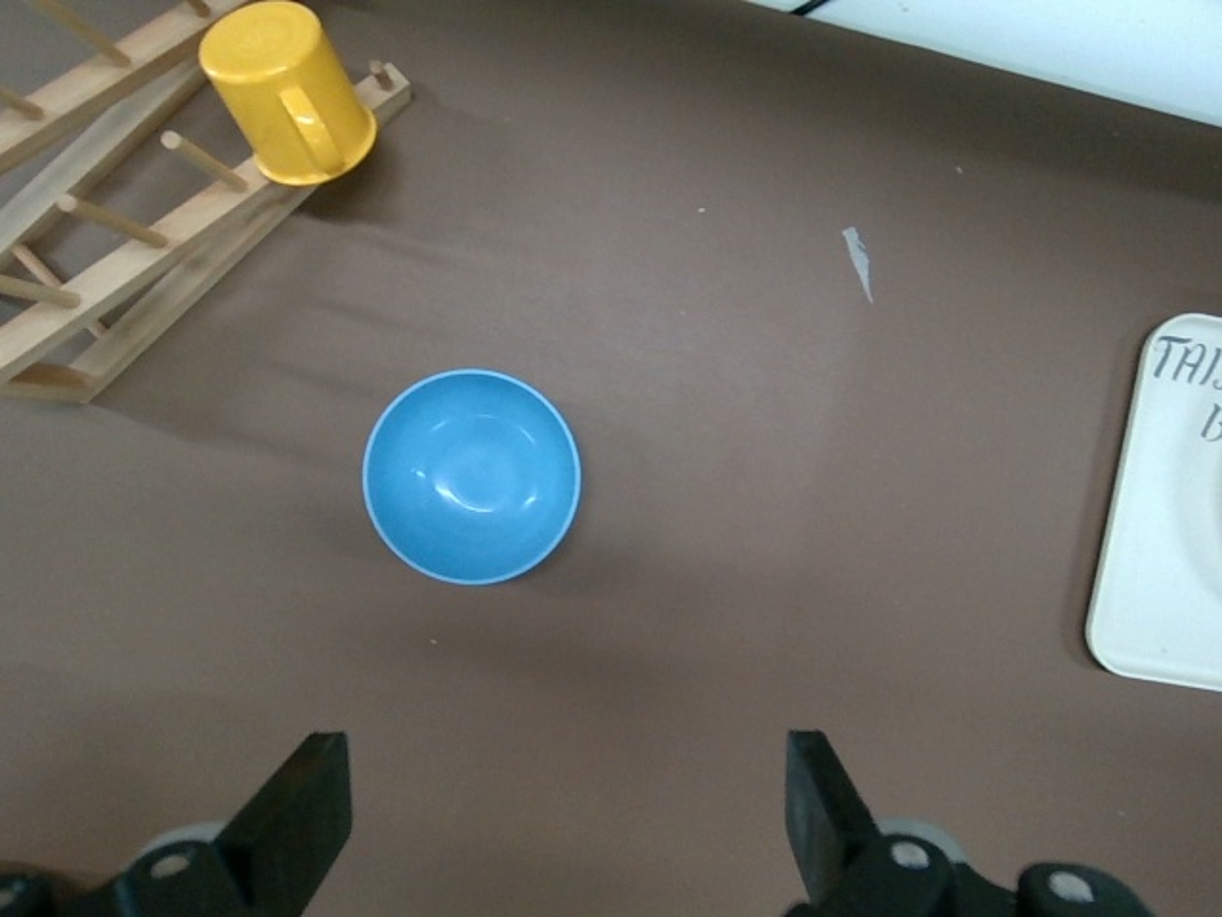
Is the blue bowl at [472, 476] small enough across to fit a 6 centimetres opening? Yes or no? No
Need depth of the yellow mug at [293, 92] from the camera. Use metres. 0.385
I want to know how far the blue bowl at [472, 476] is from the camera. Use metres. 0.496
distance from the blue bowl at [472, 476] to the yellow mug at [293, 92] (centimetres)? 24.3
